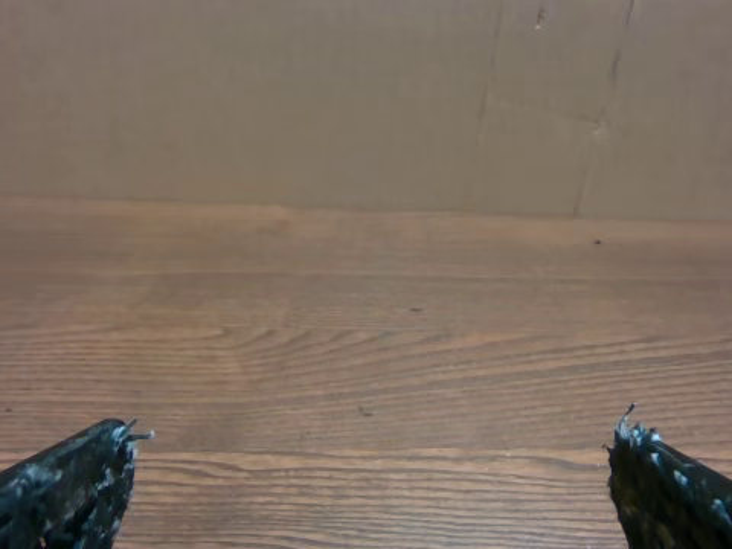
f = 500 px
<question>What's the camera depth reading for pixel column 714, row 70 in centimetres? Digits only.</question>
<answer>55.6</answer>
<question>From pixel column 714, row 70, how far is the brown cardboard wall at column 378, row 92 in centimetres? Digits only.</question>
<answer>38.9</answer>
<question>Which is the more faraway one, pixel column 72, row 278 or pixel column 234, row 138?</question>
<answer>pixel column 234, row 138</answer>
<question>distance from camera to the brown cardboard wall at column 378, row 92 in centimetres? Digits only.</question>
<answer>55.9</answer>
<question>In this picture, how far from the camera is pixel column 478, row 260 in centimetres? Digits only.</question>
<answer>51.9</answer>
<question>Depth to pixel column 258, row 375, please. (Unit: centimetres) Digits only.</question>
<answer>35.4</answer>
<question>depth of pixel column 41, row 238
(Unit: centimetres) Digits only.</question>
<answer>51.4</answer>
